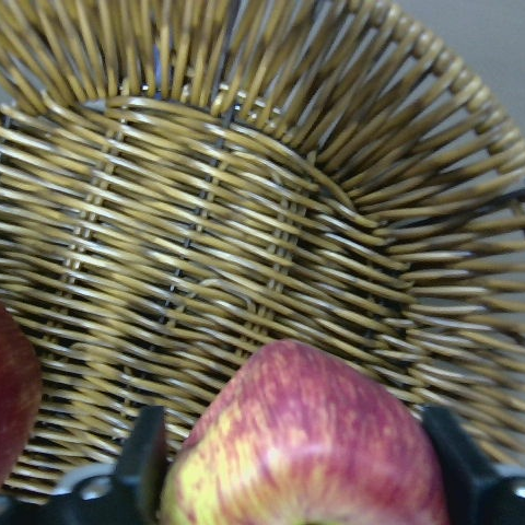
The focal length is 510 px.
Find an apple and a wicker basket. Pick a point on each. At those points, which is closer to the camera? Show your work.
Apple: at (301, 442), depth ~ 11.2 cm
Wicker basket: at (182, 185), depth ~ 17.3 cm
Depths: 11.2 < 17.3
Closer to the camera: apple
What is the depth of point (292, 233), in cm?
17.3
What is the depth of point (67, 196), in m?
0.171
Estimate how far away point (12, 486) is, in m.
0.186
